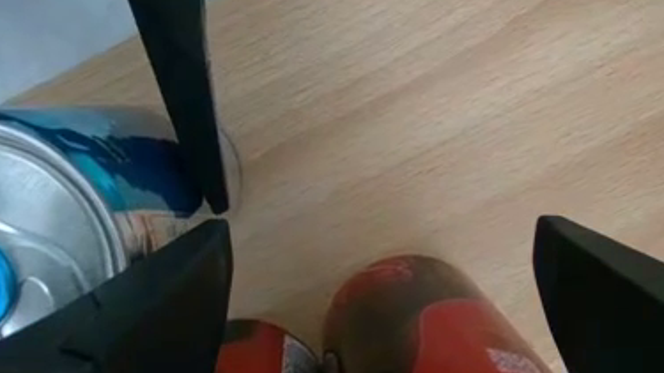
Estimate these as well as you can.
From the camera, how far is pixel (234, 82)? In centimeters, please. 21.5 centimeters
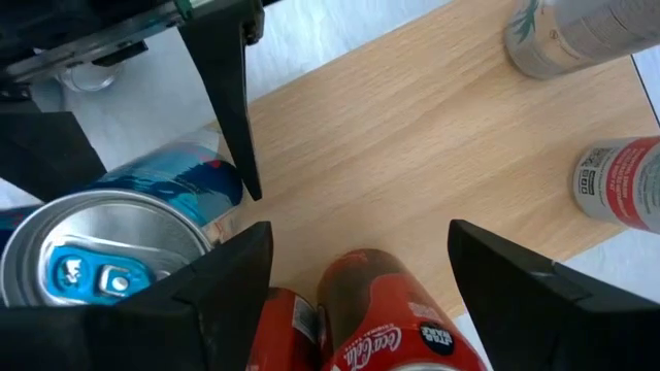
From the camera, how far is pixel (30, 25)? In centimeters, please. 10.9 centimeters
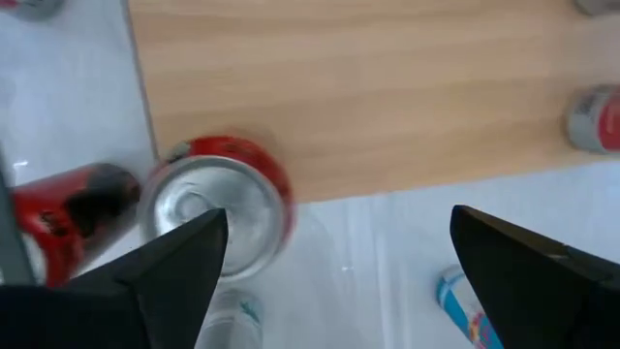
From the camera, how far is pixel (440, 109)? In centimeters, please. 24.8 centimeters
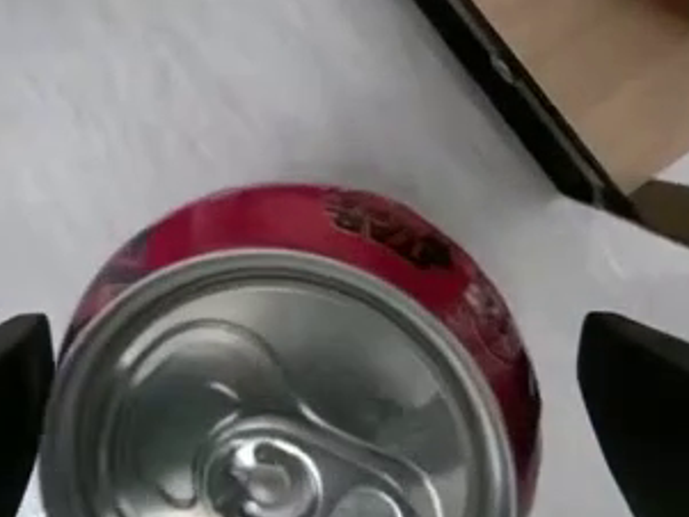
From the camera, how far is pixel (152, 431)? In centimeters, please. 8.5 centimeters
